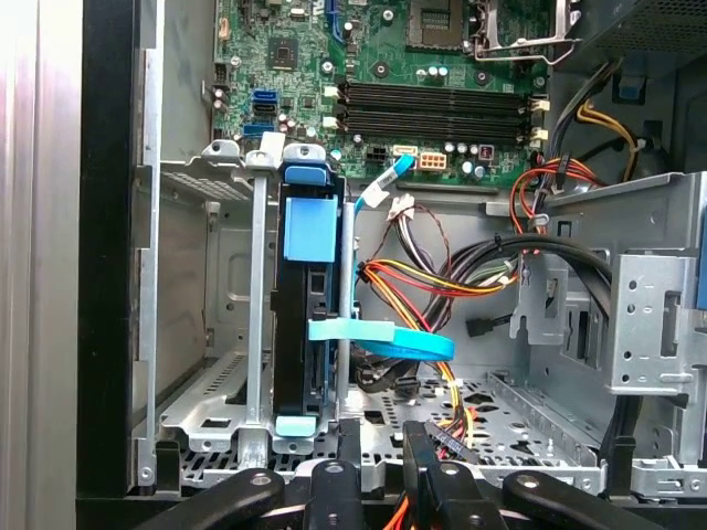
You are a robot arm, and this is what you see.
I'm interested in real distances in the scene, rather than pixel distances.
Q1. I'd like to know the distance between the spot at 169,266 and the spot at 394,379. A rough figure will do.
A1. 15 centimeters.

Q2. I'd like to know the distance between the spot at 626,273 and the spot at 72,199. A rough figure will do.
A2. 36 centimeters.

Q3. I'd like to know the distance between the spot at 657,487 and the spot at 265,165. A rough figure will do.
A3. 21 centimeters.

Q4. Need depth of the spot at 650,198 from the camera. A rough figure will do.
A4. 21 centimeters.

Q5. Determine whether the spot at 394,379 is positioned farther from the camera than the spot at 657,487.
A5. Yes.

